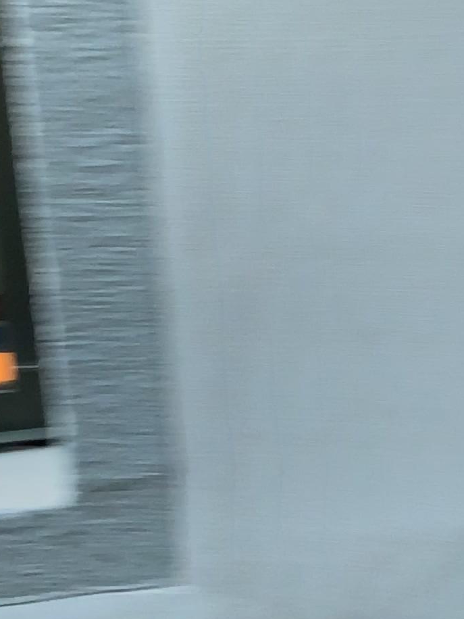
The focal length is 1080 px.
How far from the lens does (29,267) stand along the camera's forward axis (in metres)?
1.46

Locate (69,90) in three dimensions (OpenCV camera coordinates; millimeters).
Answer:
(-200, -271, 1315)

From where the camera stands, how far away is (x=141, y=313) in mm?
1439

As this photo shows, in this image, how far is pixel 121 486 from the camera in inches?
60.1

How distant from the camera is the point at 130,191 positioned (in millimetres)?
1375

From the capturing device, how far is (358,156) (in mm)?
1391

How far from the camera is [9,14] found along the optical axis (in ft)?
4.38

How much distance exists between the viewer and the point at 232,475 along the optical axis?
154 cm

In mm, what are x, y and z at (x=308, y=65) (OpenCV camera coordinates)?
(96, -306, 1340)

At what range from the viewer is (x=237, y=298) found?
1442mm

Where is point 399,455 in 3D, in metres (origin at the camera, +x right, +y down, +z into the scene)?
(0.24, 0.21, 1.56)

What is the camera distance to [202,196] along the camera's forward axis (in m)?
1.39
